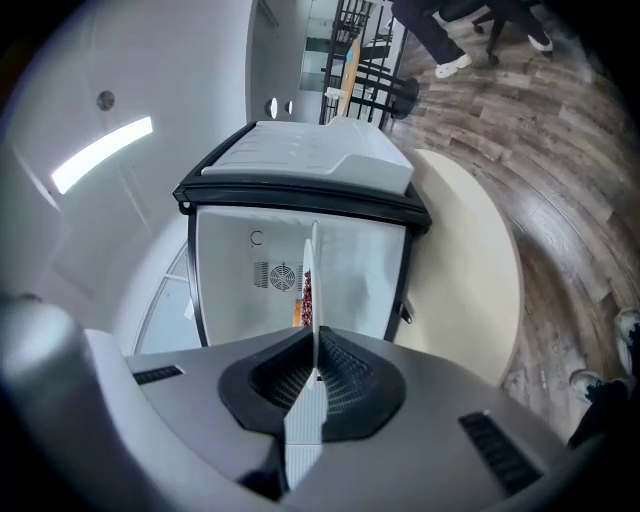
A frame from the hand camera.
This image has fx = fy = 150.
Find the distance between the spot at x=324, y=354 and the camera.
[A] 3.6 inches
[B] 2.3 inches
[A]
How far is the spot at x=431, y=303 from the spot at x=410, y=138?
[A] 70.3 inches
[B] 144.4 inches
[A]
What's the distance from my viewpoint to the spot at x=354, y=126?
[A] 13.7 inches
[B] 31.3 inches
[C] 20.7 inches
[A]
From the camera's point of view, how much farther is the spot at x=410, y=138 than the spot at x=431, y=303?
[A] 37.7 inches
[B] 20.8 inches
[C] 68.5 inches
[A]
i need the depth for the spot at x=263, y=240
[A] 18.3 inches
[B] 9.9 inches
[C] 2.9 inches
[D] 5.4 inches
[A]
